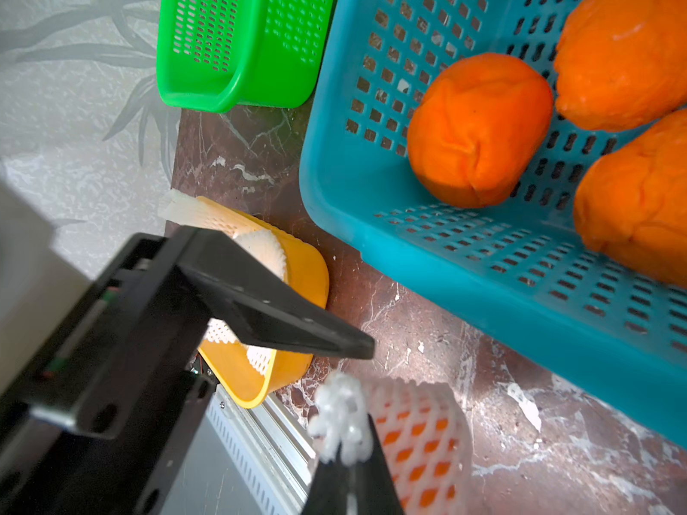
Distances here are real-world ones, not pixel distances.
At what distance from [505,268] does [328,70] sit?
5.04 inches

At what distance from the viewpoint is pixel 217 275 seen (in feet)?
0.36

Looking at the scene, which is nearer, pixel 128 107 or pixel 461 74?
pixel 461 74

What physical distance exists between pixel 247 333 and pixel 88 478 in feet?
0.22

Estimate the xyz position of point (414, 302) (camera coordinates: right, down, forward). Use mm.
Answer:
(57, 34, 232)

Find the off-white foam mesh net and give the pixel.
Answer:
(415,428)

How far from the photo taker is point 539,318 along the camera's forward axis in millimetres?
88

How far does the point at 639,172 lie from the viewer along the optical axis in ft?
0.34

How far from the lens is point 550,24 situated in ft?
0.57

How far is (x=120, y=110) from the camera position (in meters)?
0.59

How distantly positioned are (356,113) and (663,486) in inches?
9.32

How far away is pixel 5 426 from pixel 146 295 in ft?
0.14

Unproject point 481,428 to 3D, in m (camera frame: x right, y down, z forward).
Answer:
(0.094, 0.109, 0.195)

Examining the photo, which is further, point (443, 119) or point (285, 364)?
point (285, 364)

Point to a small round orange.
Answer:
(432, 469)

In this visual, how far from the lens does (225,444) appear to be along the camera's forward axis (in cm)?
42.0

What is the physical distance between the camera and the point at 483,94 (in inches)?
5.31

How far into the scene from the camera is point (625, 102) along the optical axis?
0.385ft

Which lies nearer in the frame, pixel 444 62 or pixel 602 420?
pixel 602 420
